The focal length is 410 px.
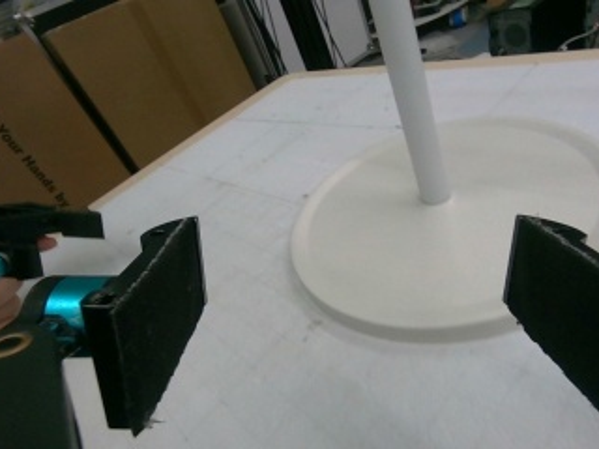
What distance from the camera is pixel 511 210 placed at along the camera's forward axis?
8.95 inches

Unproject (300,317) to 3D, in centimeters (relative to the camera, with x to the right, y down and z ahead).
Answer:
(0.1, 5.6, 24.7)

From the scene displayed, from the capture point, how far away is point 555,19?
54.14 inches

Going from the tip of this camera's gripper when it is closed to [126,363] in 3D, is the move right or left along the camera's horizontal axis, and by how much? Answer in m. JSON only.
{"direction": "left", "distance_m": 0.041}

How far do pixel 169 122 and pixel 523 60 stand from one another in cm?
178.8

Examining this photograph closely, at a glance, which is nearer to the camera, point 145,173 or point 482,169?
point 482,169

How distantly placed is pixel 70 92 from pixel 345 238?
6.032 ft

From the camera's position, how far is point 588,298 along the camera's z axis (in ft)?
0.231

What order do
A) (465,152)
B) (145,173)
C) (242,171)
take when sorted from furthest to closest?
1. (145,173)
2. (242,171)
3. (465,152)

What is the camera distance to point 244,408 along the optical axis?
212mm

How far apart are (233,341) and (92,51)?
183.6cm

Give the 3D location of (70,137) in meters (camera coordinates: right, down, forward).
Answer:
(-0.977, -0.372, 1.759)

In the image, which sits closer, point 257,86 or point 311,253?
point 311,253

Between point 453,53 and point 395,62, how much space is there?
2.266m

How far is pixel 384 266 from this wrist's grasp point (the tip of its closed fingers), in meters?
0.129

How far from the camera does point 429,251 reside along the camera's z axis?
0.229 metres

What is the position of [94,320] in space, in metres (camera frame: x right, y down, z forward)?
(-0.032, 0.015, 0.065)

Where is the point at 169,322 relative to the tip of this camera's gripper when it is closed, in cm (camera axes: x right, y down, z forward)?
(-3.9, 1.4, -2.8)

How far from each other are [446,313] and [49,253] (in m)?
0.473

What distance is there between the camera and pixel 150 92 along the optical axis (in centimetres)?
186.3

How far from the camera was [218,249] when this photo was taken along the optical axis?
345mm

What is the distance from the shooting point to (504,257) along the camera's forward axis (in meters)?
0.204

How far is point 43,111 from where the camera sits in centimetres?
167.9

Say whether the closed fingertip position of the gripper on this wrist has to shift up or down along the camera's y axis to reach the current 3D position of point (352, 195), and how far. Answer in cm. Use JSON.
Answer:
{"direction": "up", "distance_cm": 2.8}

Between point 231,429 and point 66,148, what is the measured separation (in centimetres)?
187.8

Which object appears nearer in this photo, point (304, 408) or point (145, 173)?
point (304, 408)

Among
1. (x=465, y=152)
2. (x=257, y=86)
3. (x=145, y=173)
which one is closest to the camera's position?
(x=465, y=152)
